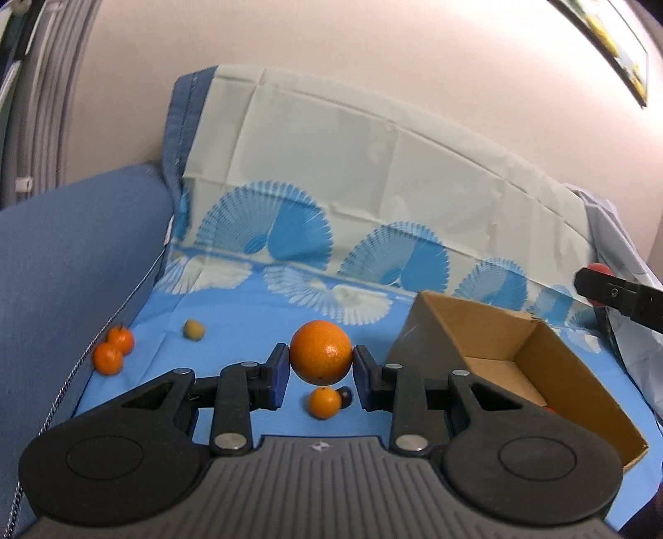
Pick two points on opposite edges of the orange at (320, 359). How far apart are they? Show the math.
Real size ≈ 3.3 cm
Edge pixels: (320, 320), (320, 385)
Apparent size = 385 − 320 = 65 px
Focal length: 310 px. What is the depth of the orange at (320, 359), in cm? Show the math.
Depth = focal length × real size ÷ apparent size = 310 × 3.3 ÷ 65 = 15.7 cm
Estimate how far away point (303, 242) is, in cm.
62.4
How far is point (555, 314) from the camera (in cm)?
82.9
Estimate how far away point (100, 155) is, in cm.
66.6
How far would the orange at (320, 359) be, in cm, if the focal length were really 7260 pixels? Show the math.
Depth = focal length × real size ÷ apparent size = 7260 × 3.3 ÷ 65 = 368.6 cm
